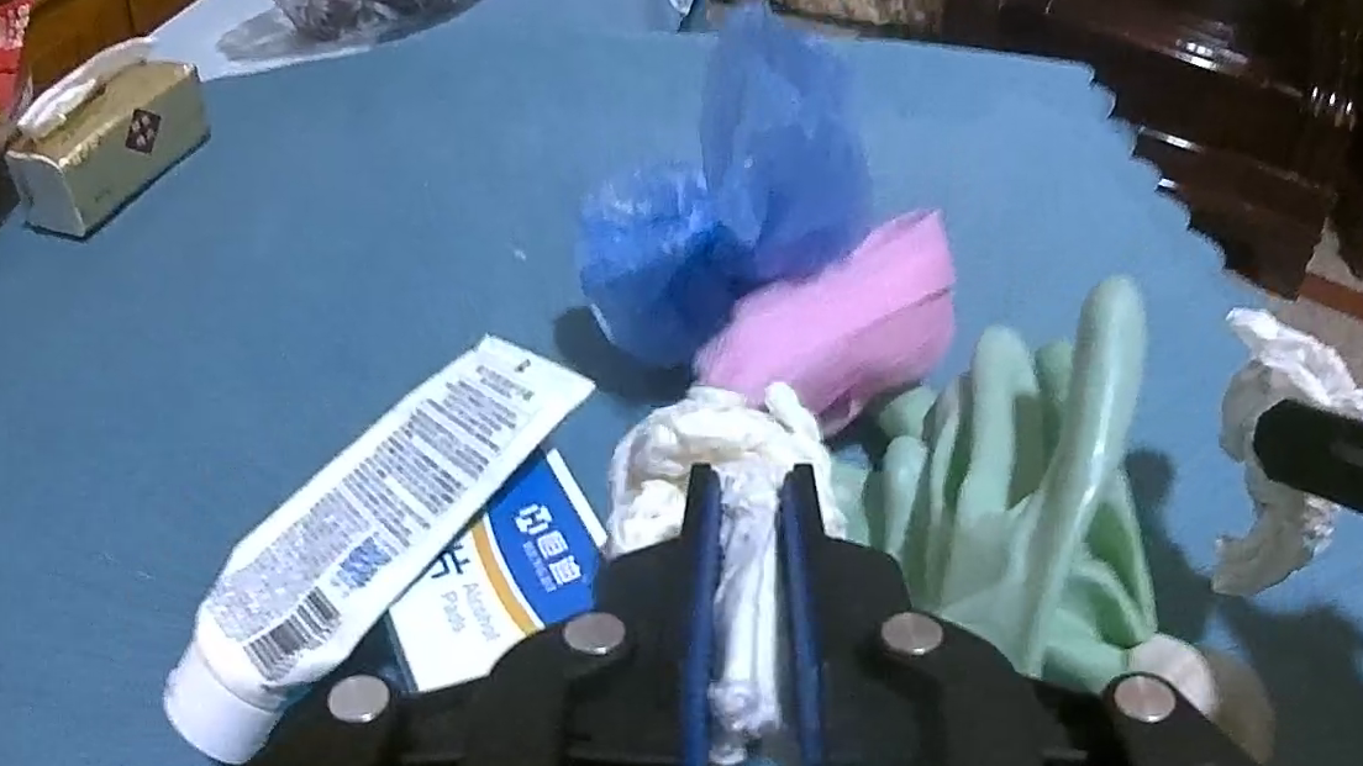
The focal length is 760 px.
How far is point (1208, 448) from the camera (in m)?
0.226
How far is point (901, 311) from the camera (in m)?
0.203
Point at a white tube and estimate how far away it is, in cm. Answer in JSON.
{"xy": [315, 574], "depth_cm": 14.6}
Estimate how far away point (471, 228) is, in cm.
30.8
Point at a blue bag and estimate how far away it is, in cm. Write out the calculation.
Pixel: (672, 239)
Edge pixels: (623, 348), (844, 63)
Apparent size = sqrt((844 - 623)**2 + (348 - 63)**2) = 361 px
Real size ~ 10.4 cm
Depth = focal length * real size / apparent size = 760 * 10.4 / 361 = 21.9 cm
